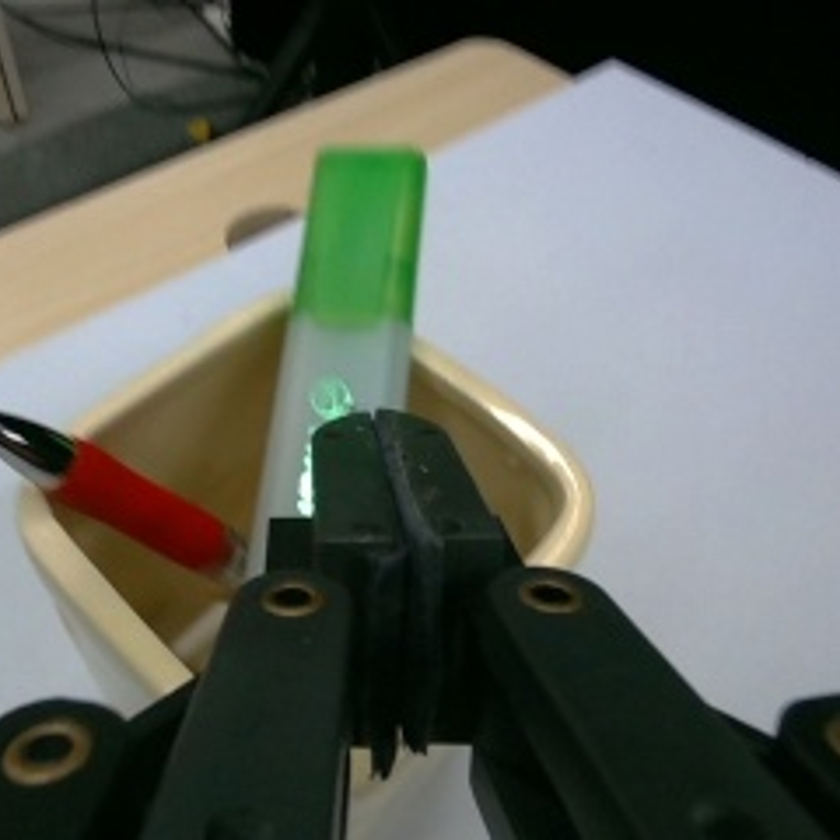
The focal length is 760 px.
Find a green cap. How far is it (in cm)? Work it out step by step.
Location: (358, 246)
Endpoints: (305, 229), (416, 241)
Apparent size = √((416 − 305)² + (241 − 229)²) = 112 px
Actual size ≈ 2.2 cm
Distance from the camera = focal length × actual size ÷ apparent size = 760 × 2.2 ÷ 112 = 14.9 cm
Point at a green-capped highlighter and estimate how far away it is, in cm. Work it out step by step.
Location: (351, 330)
Endpoints: (286, 353), (407, 373)
Apparent size = √((407 − 286)² + (373 − 353)²) = 123 px
Actual size ≈ 2.3 cm
Distance from the camera = focal length × actual size ÷ apparent size = 760 × 2.3 ÷ 123 = 14.2 cm
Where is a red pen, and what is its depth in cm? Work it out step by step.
Location: (61, 463)
Endpoints: (94, 519), (122, 467)
Apparent size = √((122 − 94)² + (519 − 467)²) = 59 px
Actual size ≈ 1.0 cm
Distance from the camera = focal length × actual size ÷ apparent size = 760 × 1.0 ÷ 59 = 12.9 cm
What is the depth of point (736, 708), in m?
0.225
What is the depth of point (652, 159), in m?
0.393
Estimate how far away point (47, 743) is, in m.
0.059
